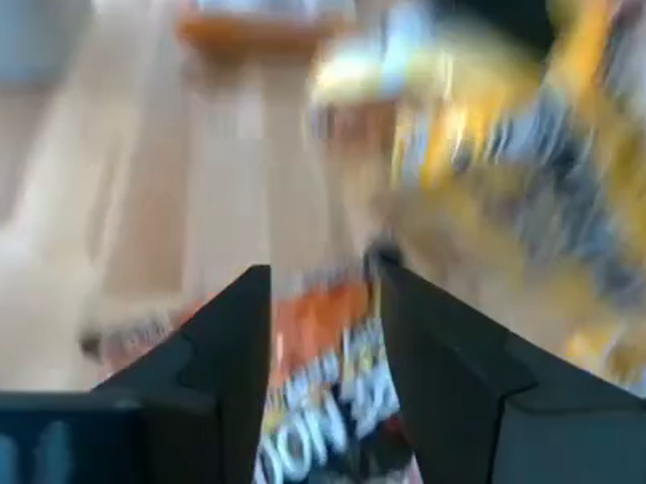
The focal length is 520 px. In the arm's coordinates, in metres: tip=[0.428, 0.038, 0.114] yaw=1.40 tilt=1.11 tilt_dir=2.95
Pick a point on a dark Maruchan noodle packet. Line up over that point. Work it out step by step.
Dark Maruchan noodle packet: at (334, 441)
Where the gripper would land: (308, 444)
Offset right in the picture ≈ 0.009 m
Offset up in the picture ≈ 0.001 m
Picture right, in the arm's axes = (cos(yaw), sin(yaw)) = (cos(1.40), sin(1.40)) = (0.170, 0.985)
Picture up, in the arm's axes = (-sin(yaw), cos(yaw)) = (-0.985, 0.170)
Move = offset right × picture right + offset up × picture up = 0.009 × (0.170, 0.985) + 0.001 × (-0.985, 0.170) = (0.001, 0.009) m
Target = tip + move = (0.428, 0.038) + (0.001, 0.009) = (0.429, 0.047) m
Distance to move = √(0.001² + 0.009²) = 0.009 m
Lined up before the move (within 0.02 m)? 0.009 < 0.02, so yes
